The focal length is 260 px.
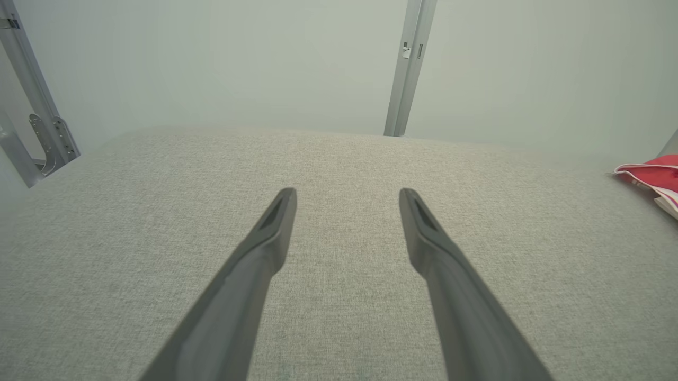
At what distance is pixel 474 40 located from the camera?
67.4 centimetres

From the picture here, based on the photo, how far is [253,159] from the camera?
34.7cm

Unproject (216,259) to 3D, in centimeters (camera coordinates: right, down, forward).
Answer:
(-10.5, 6.7, 21.3)

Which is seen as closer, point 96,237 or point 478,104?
point 96,237

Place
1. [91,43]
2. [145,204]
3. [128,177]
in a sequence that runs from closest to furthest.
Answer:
[145,204]
[128,177]
[91,43]

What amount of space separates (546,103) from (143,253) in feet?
3.31

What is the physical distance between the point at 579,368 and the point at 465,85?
72.3 cm

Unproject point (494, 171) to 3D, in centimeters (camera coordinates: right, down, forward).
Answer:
(22.9, -1.3, 38.0)

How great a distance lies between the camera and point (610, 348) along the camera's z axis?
182mm

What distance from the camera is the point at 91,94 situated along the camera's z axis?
708 millimetres

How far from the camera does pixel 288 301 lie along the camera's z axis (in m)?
0.19

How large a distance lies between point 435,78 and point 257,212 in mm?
666

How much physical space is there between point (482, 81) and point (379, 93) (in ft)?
0.98

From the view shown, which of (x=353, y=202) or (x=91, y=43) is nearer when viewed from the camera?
(x=353, y=202)

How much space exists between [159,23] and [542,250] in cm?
88.7

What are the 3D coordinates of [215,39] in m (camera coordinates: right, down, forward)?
(-0.323, -0.362, 0.648)

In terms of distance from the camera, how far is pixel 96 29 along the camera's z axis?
62.0 cm

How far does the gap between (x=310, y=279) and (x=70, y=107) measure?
0.99 m

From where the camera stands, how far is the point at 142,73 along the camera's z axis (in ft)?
2.25

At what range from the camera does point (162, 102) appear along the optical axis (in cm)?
73.0

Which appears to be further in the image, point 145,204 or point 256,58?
point 256,58

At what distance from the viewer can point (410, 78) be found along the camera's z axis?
0.72m

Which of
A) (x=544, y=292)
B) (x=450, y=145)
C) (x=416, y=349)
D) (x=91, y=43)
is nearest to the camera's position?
(x=416, y=349)
